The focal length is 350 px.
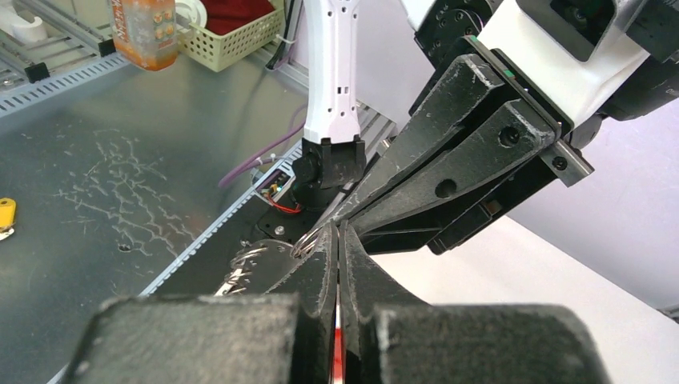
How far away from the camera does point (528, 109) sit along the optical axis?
0.131 metres

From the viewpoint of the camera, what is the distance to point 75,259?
40.8cm

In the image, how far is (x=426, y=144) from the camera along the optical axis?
149 mm

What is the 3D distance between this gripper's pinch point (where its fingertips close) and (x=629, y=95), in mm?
151

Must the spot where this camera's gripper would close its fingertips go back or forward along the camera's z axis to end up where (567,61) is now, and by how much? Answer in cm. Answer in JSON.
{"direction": "back", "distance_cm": 2.0}

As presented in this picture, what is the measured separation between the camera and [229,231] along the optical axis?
1.615ft

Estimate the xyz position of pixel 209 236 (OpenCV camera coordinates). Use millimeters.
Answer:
(-185, 62, 479)

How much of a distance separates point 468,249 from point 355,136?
0.323 m

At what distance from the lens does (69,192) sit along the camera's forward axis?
0.453 m

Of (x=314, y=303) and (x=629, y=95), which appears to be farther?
(x=629, y=95)

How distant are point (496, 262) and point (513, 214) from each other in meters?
0.200

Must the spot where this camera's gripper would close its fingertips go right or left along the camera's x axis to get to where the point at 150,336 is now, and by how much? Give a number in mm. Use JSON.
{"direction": "left", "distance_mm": 16}

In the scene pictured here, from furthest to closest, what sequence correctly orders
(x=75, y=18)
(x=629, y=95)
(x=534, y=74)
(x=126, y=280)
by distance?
(x=75, y=18), (x=126, y=280), (x=629, y=95), (x=534, y=74)

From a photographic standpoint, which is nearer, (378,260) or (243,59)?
(378,260)

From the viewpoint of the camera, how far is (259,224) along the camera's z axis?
50.9cm

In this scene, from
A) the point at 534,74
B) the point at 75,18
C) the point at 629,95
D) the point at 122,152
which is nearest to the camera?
the point at 534,74

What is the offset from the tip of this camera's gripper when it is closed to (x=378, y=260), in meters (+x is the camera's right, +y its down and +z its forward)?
(0.059, 0.093, 0.404)

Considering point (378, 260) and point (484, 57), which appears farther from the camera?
point (378, 260)

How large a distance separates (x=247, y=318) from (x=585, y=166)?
14.8cm

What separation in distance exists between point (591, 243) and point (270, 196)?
68.4 cm

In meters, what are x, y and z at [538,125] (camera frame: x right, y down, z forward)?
(0.072, -0.025, 0.126)

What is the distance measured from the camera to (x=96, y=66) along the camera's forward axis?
59.8 centimetres

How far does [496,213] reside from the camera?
0.171 meters

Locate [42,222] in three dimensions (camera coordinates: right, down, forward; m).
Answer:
(-0.369, 0.038, 0.421)

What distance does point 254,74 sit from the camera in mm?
724

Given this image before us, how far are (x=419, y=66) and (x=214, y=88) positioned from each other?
401 mm

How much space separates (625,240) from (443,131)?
0.775 meters
